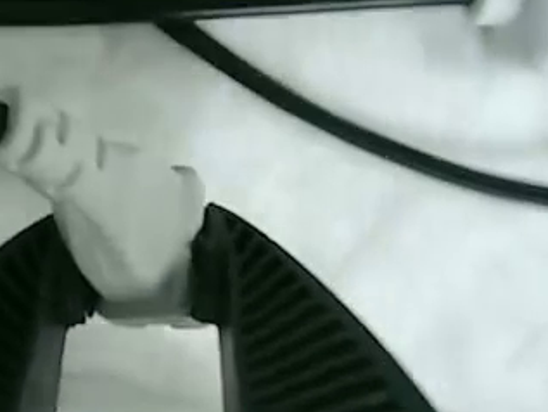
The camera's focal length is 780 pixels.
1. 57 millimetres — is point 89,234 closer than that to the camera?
nope
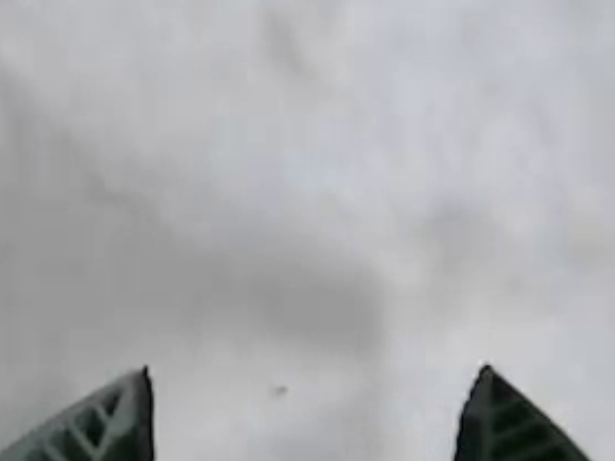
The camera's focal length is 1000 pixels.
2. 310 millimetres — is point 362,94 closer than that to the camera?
yep
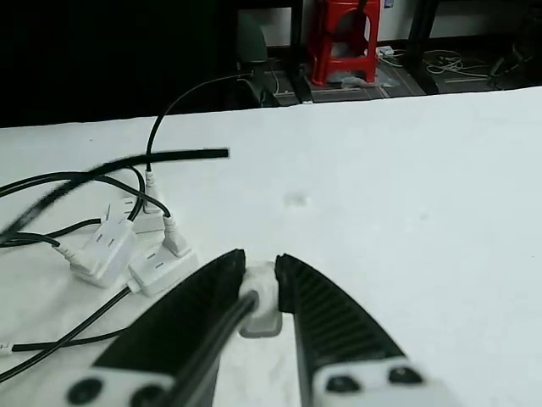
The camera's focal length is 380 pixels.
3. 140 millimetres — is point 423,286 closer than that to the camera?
nope
